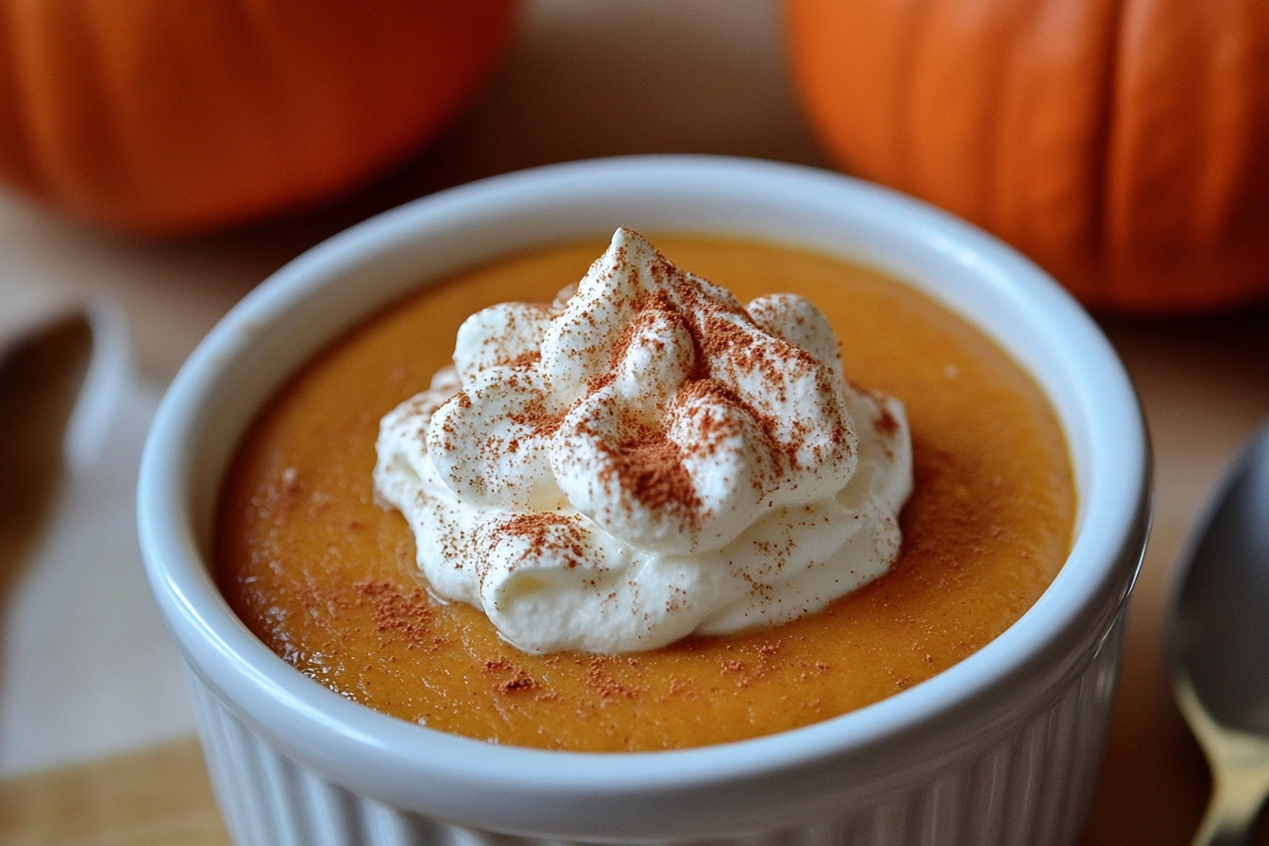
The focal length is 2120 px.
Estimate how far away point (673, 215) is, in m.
0.242
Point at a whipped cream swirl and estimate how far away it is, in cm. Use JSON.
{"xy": [645, 465], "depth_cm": 19.1}
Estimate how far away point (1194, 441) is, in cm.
26.0
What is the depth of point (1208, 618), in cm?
22.9
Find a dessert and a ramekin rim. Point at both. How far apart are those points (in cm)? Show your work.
Dessert: at (692, 682), depth ≈ 18.6 cm
Ramekin rim: at (596, 765), depth ≈ 17.1 cm
Gap across the image ≈ 1.0 cm
Depth gap = 18.6 − 17.1 = 1.5 cm
Straight-line distance = √(gap across the image² + depth gap²) = √(1.0² + 1.5²) = 1.8 cm
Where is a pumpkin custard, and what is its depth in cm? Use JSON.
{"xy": [646, 498], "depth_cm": 18.6}
